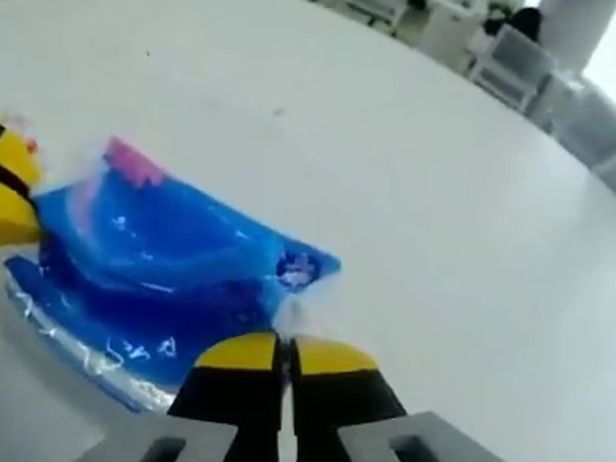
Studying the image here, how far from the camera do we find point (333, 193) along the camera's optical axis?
31.7 cm

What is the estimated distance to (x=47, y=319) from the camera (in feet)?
0.375

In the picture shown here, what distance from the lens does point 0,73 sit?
0.263 m

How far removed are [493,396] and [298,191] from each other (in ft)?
0.821

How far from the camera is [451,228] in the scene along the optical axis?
0.341m

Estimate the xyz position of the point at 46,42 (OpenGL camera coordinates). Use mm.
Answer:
(-374, 257, -327)

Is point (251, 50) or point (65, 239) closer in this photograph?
point (65, 239)

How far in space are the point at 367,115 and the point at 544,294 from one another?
32.2 cm

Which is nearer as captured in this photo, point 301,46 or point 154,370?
point 154,370

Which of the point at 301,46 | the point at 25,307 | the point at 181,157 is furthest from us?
the point at 301,46

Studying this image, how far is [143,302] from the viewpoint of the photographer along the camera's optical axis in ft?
0.413

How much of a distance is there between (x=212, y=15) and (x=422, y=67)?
0.466 m

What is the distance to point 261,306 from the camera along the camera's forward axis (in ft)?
0.398

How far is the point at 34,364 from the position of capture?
0.144 meters

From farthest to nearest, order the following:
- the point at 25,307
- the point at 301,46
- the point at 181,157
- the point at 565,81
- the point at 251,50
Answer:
the point at 565,81, the point at 301,46, the point at 251,50, the point at 181,157, the point at 25,307

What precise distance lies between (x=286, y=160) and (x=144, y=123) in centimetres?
14.5

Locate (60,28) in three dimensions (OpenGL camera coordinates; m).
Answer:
(-0.386, 0.305, -0.361)

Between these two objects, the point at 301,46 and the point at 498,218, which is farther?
the point at 301,46

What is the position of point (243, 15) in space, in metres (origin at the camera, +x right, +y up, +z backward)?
(-0.121, 0.414, -0.560)

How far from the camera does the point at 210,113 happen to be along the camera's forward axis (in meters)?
0.333

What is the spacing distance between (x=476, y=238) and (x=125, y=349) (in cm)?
34.4

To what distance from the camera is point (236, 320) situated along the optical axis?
124 millimetres

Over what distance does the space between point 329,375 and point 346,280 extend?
0.176 m
